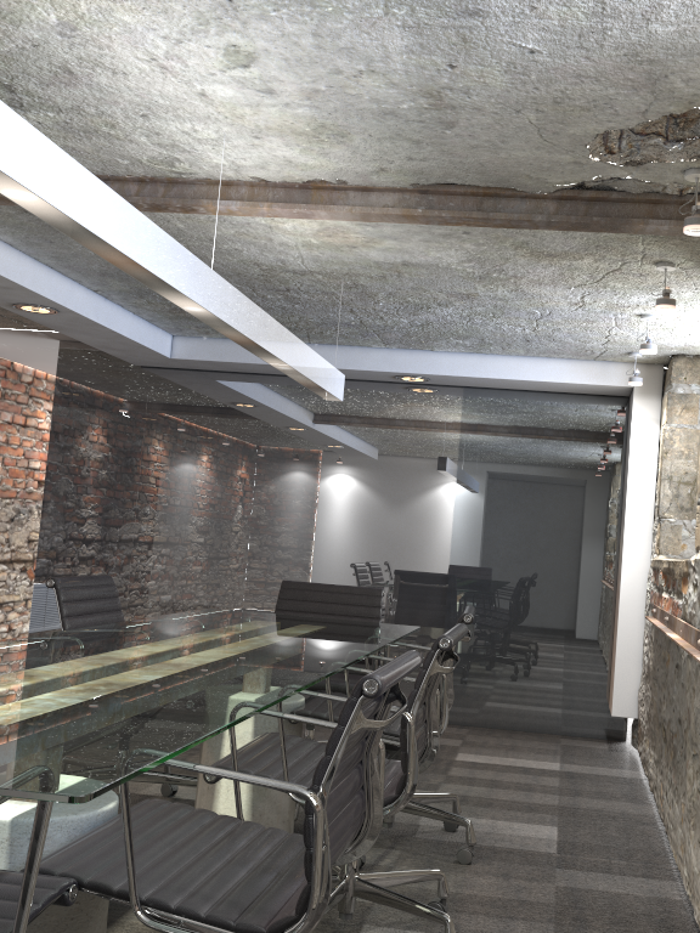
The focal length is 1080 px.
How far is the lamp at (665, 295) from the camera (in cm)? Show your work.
Edges: (665, 260), (665, 312)
Physical size ≈ 19.4 cm
Size in pixels = 312 − 260 = 52 px
Distance from the camera = focal length × physical size / size in pixels = 1080 × 19.4 / 52 = 402.9 cm
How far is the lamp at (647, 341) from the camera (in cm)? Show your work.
Edges: (648, 313), (648, 355)
Physical size ≈ 19.1 cm
Size in pixels = 355 − 313 = 42 px
Distance from the camera = focal length × physical size / size in pixels = 1080 × 19.1 / 42 = 491.1 cm
